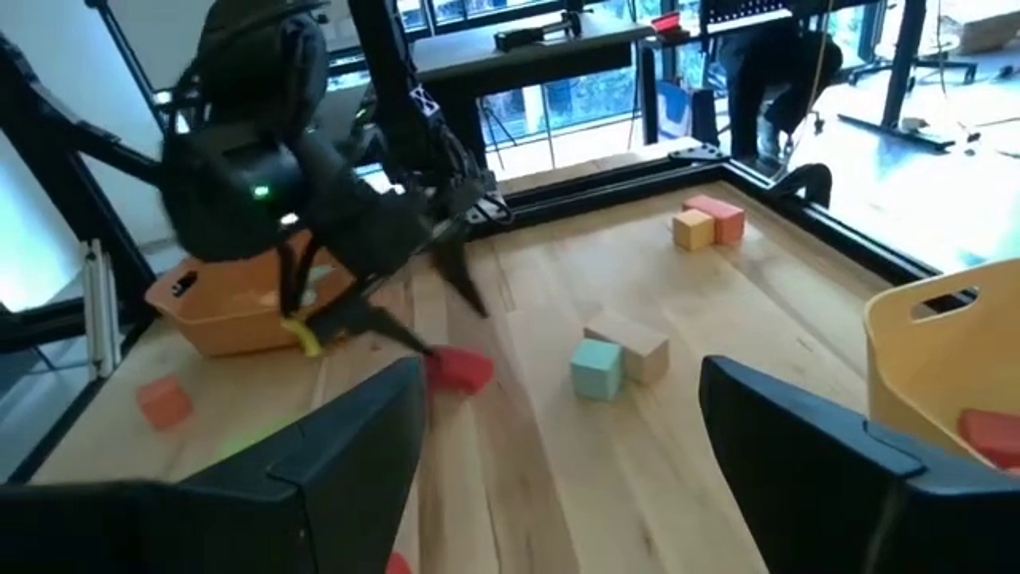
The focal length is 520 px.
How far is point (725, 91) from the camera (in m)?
2.735
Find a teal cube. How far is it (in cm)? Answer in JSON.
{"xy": [596, 364], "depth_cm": 36.7}
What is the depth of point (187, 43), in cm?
248.3
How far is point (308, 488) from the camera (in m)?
0.060
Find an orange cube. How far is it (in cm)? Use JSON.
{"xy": [164, 404], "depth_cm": 42.9}
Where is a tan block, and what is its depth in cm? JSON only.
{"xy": [692, 222], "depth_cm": 52.0}
